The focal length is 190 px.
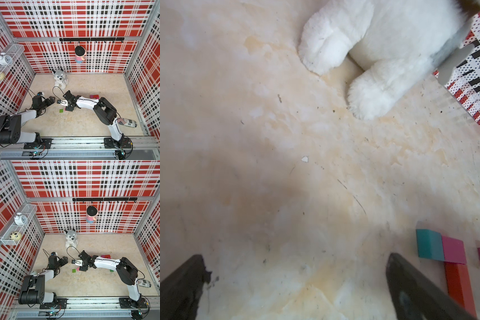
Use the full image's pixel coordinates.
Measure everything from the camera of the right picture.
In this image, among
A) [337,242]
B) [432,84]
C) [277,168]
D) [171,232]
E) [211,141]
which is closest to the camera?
[171,232]

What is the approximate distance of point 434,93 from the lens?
43.1cm

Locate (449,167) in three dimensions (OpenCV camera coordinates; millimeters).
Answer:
(229, 12, 377)

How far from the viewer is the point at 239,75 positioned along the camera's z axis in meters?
0.152

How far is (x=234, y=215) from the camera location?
12.4 cm

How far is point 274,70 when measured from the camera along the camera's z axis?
177mm

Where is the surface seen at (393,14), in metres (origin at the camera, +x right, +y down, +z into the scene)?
(0.062, -0.117, 0.171)

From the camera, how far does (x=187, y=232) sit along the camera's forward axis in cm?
10.5

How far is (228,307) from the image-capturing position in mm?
110

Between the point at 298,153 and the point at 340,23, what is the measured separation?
12.6 centimetres

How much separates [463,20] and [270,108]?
0.571ft

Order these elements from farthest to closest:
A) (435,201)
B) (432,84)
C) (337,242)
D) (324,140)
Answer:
(432,84)
(435,201)
(324,140)
(337,242)

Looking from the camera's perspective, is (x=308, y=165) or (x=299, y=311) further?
(x=308, y=165)

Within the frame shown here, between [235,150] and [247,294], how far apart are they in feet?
0.298

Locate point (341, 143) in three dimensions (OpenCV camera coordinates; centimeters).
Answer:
(2.2, -1.6, 21.0)

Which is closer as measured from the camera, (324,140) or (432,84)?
(324,140)

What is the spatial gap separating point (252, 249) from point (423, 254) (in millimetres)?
207

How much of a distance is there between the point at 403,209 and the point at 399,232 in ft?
0.094

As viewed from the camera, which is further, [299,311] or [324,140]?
[324,140]

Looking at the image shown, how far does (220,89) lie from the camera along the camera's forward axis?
13.8cm

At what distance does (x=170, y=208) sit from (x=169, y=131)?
0.151 ft

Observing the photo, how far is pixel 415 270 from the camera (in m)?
0.088

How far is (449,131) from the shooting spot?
1.398ft
